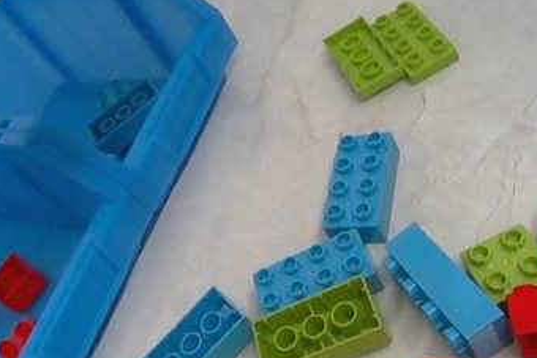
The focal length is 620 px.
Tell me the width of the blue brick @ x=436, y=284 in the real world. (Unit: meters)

I'd say 0.025 m.

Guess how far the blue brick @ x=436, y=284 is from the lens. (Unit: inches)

It's roughly 11.0 in from the lens.

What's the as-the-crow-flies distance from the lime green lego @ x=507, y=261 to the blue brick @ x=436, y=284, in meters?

It comes to 0.035 m.

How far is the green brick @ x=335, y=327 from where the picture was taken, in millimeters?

Looks like 314 mm.

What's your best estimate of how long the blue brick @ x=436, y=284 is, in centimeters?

I'd say 6.9 cm.

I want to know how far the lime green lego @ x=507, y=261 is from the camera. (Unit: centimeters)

Close to 28.2 cm.

